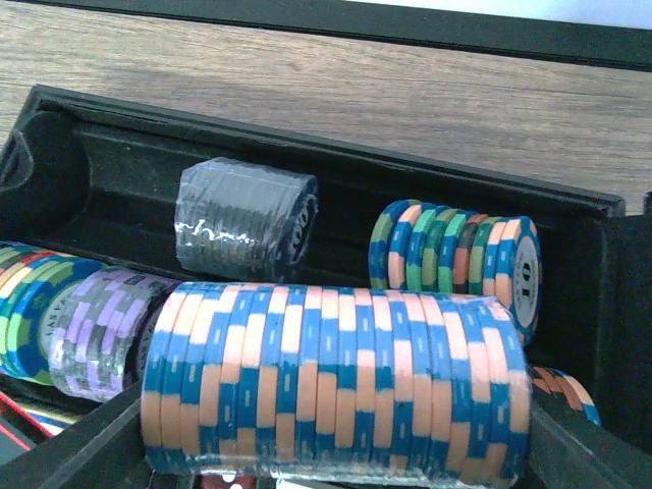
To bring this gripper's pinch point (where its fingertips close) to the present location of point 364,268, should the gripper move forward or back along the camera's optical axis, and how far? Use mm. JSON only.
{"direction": "forward", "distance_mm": 50}

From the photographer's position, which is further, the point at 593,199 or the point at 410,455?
the point at 593,199

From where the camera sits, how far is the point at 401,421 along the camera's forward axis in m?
0.072

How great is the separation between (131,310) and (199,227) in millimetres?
29

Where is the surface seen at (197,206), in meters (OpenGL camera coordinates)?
(-0.037, 0.011, -0.115)

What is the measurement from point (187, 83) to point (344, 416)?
0.532ft

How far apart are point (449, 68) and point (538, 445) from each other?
0.507ft

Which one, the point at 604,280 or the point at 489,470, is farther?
the point at 604,280

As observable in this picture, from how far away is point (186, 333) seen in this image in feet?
0.251

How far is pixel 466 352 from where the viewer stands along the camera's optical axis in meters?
0.075

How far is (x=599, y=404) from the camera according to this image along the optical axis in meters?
0.103

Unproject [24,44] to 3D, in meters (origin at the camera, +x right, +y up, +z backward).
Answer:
(-0.142, 0.095, -0.187)

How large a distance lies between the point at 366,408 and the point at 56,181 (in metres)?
0.138

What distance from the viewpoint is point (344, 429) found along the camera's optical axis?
7.2 centimetres

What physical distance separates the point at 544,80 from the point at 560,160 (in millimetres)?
38

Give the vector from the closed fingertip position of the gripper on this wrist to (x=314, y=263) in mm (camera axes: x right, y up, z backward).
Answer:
(-5, 27, -51)

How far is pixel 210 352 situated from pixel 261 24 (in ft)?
0.555

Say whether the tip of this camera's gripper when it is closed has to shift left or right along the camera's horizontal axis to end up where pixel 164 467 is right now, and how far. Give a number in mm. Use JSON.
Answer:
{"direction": "left", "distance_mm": 32}

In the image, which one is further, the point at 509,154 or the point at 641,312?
the point at 509,154

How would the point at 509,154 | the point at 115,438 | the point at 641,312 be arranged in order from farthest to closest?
the point at 509,154 → the point at 641,312 → the point at 115,438

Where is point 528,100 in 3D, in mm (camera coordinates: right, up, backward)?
(87, 61, -168)

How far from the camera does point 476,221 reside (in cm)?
12.0

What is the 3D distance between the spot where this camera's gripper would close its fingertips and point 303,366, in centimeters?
2.6

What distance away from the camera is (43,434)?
11.4 centimetres

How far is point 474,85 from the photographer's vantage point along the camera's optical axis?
0.561ft

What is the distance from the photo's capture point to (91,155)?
0.503ft

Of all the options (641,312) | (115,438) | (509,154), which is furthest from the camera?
(509,154)
